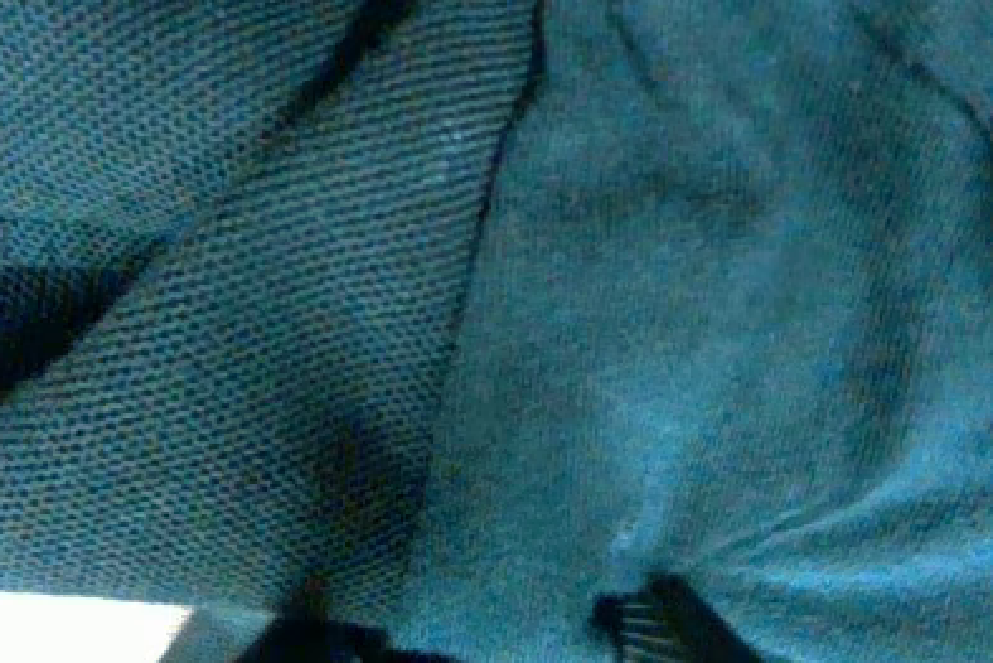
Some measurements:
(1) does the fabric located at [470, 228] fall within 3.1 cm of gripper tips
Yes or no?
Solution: no
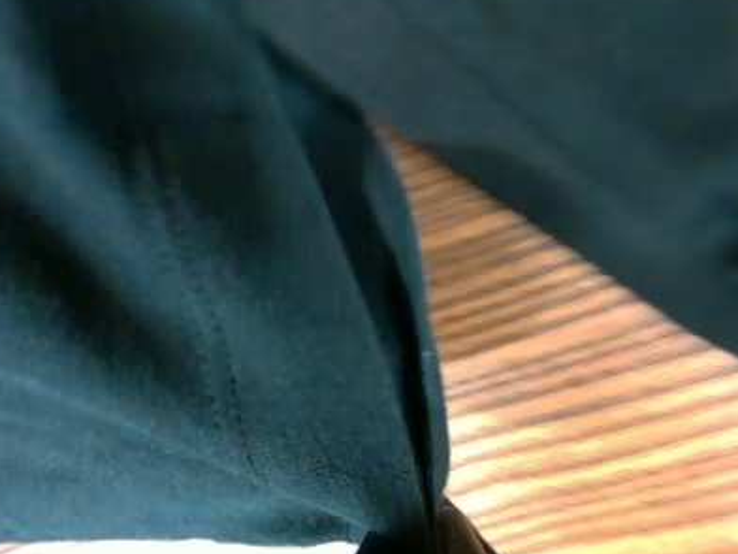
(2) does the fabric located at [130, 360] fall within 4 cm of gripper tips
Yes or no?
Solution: no
